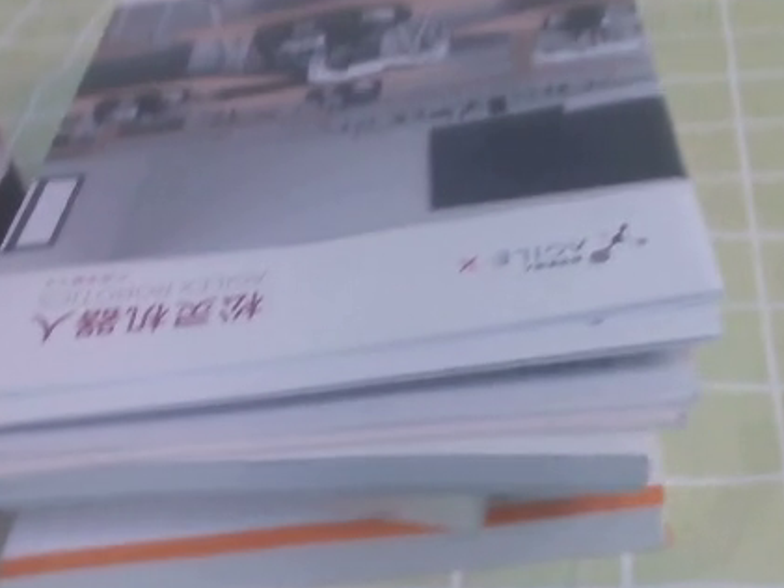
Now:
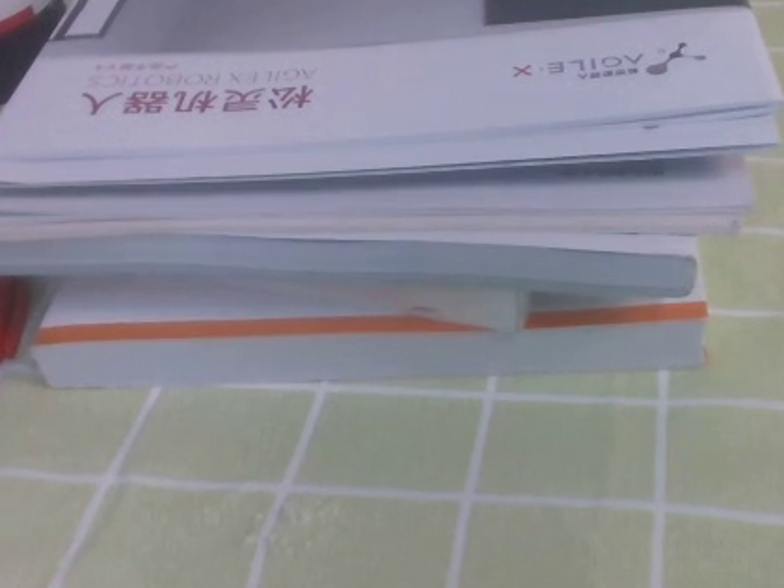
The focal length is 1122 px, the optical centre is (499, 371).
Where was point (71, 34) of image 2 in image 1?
[22, 244]
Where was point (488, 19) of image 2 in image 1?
[434, 202]
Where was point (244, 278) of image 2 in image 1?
[203, 496]
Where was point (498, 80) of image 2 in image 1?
[442, 280]
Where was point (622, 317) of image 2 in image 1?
[582, 508]
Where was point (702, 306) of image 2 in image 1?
[660, 490]
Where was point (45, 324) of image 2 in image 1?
[7, 553]
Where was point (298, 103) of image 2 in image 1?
[249, 312]
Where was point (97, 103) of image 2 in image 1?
[49, 326]
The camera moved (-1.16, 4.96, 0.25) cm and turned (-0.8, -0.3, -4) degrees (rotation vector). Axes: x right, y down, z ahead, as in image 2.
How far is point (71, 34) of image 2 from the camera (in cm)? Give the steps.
Same point in image 1: (22, 244)
Lens distortion: small
Without the rotation = (22, 244) rotated by (0.8, 0.3, 4) degrees = (39, 196)
Shift in y = 196 - 34 = 162 px
Pixels from centre = 196 - 371 = -175 px
Depth = (focal length * move down - pixels from centre * move ahead) / shift = (1122 * 4.96 - (-175) * 0.25) / 162 = (5565.12 - (-43.75)) / 162 = 5608.87 / 162 = 34.6 cm
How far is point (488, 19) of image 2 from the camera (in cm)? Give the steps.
Same point in image 1: (434, 202)
Lens distortion: small
Without the rotation = (434, 202) rotated by (0.8, 0.3, 4) degrees = (452, 182)
Shift in y = 182 - 19 = 163 px
Pixels from centre = 182 - 371 = -189 px
Depth = (focal length * move down - pixels from centre * move ahead) / shift = (1122 * 4.96 - (-189) * 0.25) / 163 = (5565.12 - (-47.25)) / 163 = 5612.37 / 163 = 34.4 cm
